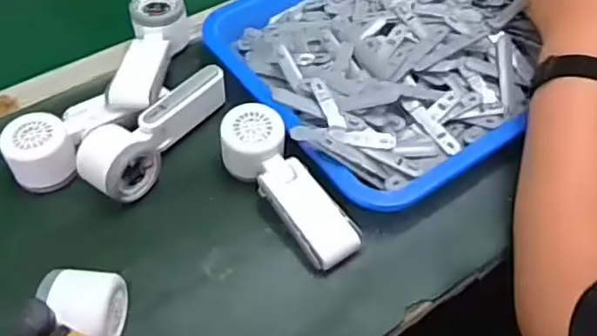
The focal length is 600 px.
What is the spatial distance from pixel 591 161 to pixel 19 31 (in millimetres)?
1015

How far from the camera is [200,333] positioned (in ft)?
1.567

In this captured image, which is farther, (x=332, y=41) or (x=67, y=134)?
(x=332, y=41)

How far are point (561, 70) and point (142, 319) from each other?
409 mm

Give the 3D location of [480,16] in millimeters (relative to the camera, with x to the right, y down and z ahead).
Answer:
(194, -162, 634)

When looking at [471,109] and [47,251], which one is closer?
[47,251]

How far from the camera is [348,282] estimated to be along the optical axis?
510 mm

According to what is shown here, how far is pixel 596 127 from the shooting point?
0.489 m

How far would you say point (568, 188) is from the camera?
1.583 feet

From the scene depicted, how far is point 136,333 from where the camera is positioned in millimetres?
471

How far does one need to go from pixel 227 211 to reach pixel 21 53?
771 millimetres

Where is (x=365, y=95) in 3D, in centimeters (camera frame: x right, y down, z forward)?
(6.6, -7.1, 58.1)

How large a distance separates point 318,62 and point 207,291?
0.259 m

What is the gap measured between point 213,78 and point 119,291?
0.239 meters

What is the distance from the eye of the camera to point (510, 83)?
23.84 inches

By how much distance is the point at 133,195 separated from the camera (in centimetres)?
55.0

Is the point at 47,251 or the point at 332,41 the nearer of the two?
the point at 47,251

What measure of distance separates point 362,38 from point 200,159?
208 millimetres

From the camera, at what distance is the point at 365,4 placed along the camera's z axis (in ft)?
2.201

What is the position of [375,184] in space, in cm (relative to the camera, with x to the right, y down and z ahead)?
(6.8, 1.5, 52.8)

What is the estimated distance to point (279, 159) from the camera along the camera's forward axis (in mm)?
543
